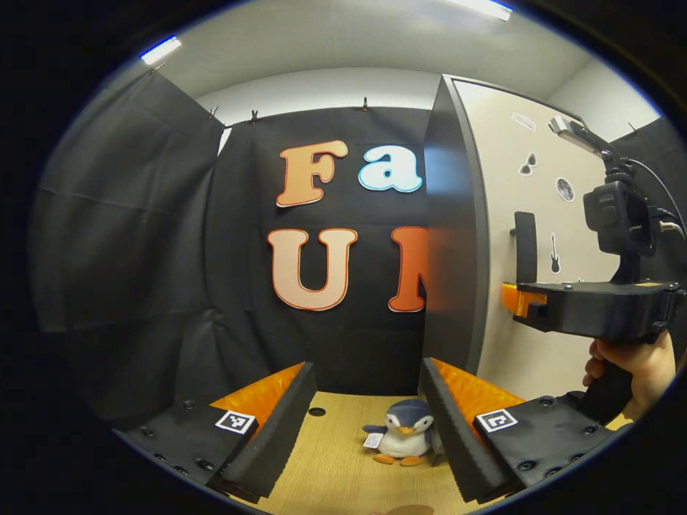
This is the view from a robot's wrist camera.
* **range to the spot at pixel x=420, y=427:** 31 cm
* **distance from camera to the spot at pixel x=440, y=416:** 8 cm
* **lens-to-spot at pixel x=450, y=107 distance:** 29 cm
